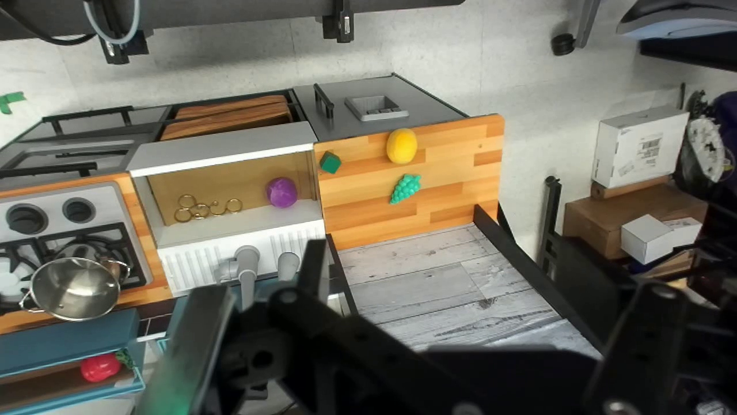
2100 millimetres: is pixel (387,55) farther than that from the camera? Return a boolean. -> False
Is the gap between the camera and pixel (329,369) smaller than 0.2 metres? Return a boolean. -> True
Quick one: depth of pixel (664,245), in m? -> Its depth is about 1.375 metres.
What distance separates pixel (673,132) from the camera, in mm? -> Estimated at 1481 millimetres.
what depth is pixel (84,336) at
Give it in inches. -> Maybe 29.4 inches.
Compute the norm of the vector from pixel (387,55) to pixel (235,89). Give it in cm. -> Looks like 46.2 centimetres.
